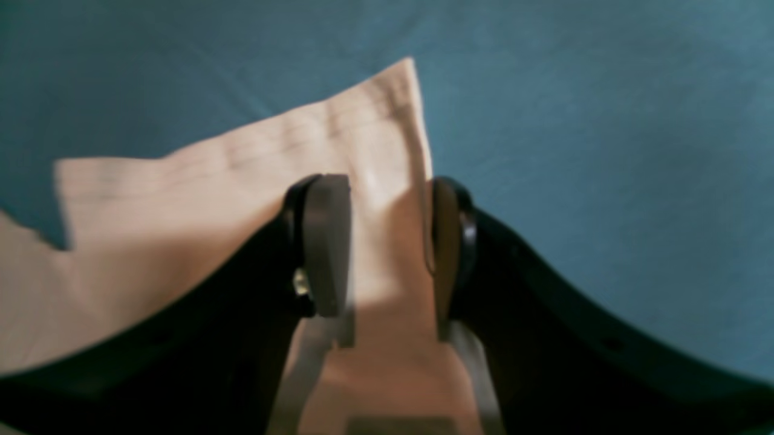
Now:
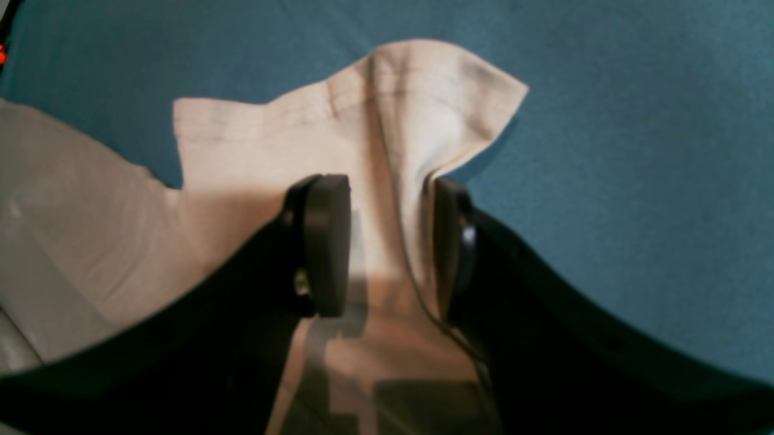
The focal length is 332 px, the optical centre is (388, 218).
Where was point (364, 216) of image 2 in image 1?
hidden
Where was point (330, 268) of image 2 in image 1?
on the gripper
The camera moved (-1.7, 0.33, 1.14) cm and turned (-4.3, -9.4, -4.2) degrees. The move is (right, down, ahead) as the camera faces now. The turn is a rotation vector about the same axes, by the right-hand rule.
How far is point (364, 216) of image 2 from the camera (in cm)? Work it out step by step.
Match in image 1: hidden, so can't triangulate
Depth by eye ≈ 12.4 cm
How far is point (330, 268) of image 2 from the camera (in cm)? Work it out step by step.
Match in image 1: it moves with the camera, so can't triangulate
Depth by eye ≈ 9.0 cm
